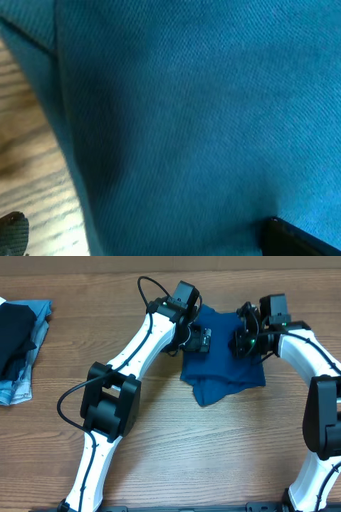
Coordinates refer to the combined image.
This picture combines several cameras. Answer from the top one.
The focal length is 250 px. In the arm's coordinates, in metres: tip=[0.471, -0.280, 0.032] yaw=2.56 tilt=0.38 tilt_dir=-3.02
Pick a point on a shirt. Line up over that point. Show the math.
Shirt: pixel (208, 115)
Going straight down, the gripper lands at: (144, 226)
Offset right in the image ≈ 0.021 m
Offset up in the image ≈ 0.043 m
Image right, in the arm's axes = (cos(yaw), sin(yaw)) = (cos(2.56), sin(2.56)) = (-0.836, 0.549)
Image up, in the arm's axes = (-sin(yaw), cos(yaw)) = (-0.549, -0.836)
Move = offset right × image right + offset up × image up = 0.021 × (-0.836, 0.549) + 0.043 × (-0.549, -0.836) = (-0.041, -0.024) m
New position = tip + move = (0.471, -0.280) + (-0.041, -0.024) = (0.430, -0.304) m
Distance to move = √((-0.041)² + (-0.024)²) = 0.048 m
Lined up already (within 0.02 m)? 0.048 ≥ 0.02, so no
